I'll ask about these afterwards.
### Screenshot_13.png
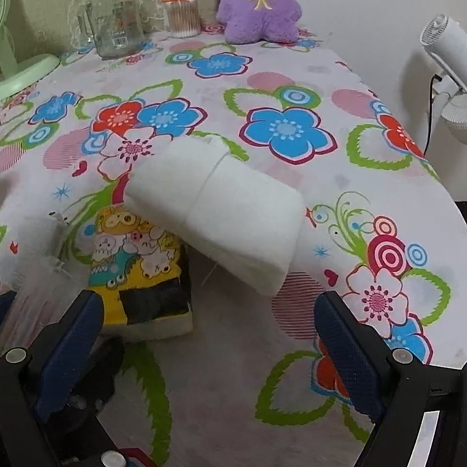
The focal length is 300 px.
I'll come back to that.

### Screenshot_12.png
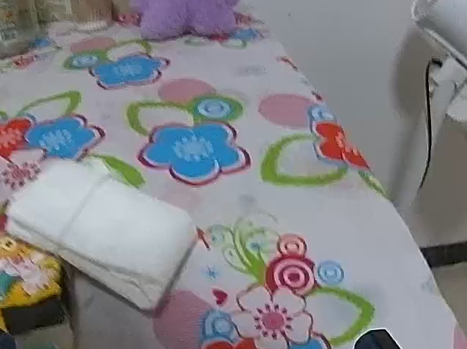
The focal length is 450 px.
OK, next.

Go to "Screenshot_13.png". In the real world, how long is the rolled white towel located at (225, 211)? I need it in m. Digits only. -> 0.085
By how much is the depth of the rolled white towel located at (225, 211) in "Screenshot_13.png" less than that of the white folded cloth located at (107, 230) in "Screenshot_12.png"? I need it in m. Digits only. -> 0.080
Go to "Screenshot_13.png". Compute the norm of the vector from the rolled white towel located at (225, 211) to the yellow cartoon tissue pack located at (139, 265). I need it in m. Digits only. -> 0.048
